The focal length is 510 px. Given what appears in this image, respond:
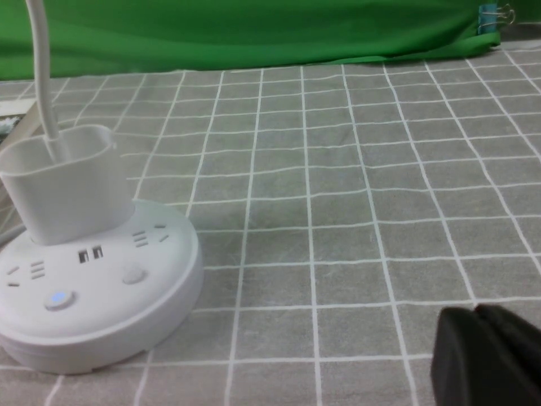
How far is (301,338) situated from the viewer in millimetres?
298

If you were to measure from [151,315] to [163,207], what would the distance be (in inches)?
3.90

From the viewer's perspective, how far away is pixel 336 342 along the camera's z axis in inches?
11.60

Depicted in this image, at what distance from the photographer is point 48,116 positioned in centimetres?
31.9

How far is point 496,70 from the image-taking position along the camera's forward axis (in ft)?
1.92

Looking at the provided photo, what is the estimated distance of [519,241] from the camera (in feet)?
1.16

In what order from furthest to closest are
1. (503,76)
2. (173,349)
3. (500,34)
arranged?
(500,34) → (503,76) → (173,349)

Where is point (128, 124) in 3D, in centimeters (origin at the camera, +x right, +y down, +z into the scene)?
(-14.9, -8.2, 53.7)

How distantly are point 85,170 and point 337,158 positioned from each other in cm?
22.4

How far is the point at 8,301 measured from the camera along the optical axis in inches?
11.69

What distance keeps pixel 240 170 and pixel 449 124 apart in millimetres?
208

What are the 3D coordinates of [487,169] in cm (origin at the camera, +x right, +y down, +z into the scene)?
(18.0, -2.8, 42.6)

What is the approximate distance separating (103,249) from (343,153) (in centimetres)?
23.2

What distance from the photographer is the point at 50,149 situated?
330 millimetres

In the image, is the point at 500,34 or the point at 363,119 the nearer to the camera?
the point at 363,119

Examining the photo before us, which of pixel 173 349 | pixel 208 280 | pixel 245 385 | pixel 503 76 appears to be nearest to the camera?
pixel 245 385

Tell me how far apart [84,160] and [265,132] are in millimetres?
224

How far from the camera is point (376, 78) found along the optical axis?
59.2 cm

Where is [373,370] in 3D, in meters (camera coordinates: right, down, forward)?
(0.056, 0.091, 0.278)

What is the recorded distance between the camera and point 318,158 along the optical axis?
45.8 centimetres

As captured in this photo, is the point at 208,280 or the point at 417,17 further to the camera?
the point at 417,17

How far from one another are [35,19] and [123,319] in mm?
171

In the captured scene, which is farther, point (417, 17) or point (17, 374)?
point (417, 17)
